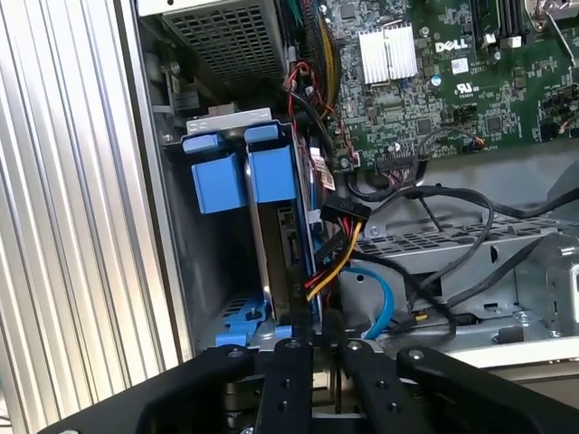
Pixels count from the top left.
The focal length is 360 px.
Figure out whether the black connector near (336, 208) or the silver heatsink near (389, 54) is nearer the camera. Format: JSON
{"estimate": "black connector"}
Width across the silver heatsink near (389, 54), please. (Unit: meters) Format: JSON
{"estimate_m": 0.043}
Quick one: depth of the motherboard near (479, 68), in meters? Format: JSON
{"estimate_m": 0.303}
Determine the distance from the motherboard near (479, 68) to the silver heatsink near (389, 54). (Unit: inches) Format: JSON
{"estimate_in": 3.1}
